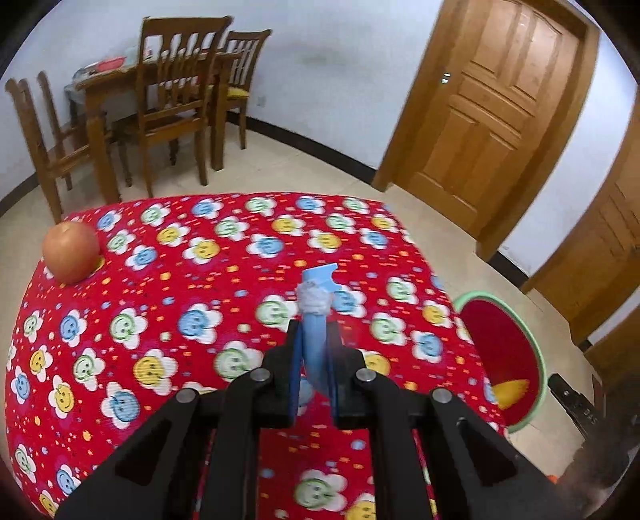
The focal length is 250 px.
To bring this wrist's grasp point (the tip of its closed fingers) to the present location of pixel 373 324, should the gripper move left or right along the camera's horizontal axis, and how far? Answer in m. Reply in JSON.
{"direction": "right", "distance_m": 0.056}

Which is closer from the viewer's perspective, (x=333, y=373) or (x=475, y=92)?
(x=333, y=373)

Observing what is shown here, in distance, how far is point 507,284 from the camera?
131.8 centimetres

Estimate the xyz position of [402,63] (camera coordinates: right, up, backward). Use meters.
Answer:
(0.499, 1.181, -1.018)

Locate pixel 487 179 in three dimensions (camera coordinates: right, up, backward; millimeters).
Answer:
(1152, 579, -1300)

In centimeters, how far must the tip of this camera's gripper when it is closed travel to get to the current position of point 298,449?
10.2

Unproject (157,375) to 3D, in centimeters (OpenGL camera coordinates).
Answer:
(-12.8, -8.8, -15.1)

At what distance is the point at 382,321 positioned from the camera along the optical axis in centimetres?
23.8

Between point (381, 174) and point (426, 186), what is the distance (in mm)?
373

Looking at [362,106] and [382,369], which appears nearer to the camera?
[382,369]

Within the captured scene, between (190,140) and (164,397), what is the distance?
202.5 cm

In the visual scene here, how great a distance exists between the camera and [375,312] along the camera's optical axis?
0.801 ft

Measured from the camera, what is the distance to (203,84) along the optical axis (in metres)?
0.80

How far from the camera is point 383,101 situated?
4.075ft

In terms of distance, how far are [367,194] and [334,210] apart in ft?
4.25

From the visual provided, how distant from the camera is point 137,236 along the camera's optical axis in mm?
237

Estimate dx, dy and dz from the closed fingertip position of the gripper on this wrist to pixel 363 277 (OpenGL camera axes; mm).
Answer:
(52, 21, -143)

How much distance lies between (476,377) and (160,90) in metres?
1.23

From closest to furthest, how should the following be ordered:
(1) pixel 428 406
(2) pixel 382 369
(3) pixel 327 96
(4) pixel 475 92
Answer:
(1) pixel 428 406
(2) pixel 382 369
(4) pixel 475 92
(3) pixel 327 96

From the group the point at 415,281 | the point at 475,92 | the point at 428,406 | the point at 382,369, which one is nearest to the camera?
the point at 428,406

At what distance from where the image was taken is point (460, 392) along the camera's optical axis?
194mm

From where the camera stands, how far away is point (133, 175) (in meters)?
1.17

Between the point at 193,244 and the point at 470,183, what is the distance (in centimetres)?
174.3

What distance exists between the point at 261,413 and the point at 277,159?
5.721 ft

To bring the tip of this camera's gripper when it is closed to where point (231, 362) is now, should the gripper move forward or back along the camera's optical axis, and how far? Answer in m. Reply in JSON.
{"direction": "forward", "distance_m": 0.047}

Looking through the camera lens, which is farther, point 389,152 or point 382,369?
point 389,152

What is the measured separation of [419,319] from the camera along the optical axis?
249 millimetres
